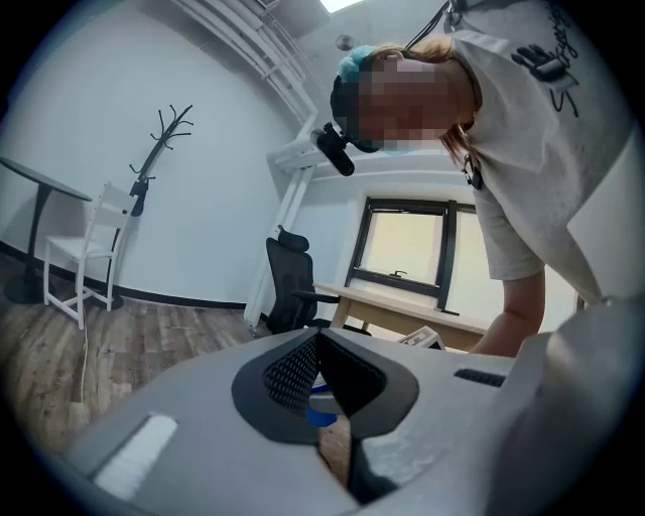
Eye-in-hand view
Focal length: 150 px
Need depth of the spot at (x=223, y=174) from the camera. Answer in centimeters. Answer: 136.9 cm
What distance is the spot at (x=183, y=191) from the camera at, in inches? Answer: 42.9 in
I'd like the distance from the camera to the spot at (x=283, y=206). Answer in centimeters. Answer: 172.8 cm
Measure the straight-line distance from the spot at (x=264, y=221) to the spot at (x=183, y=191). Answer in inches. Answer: 39.6 in
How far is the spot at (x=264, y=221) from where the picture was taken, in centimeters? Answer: 192.8 cm
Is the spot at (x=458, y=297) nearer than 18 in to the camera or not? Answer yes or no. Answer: No
